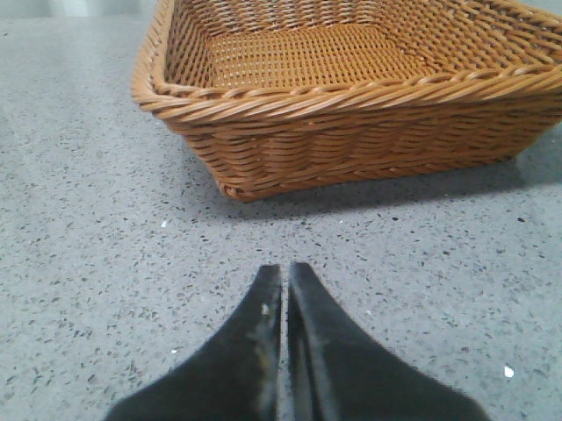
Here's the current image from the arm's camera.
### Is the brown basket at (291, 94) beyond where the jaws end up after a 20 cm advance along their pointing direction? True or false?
false

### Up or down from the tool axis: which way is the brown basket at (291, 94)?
up

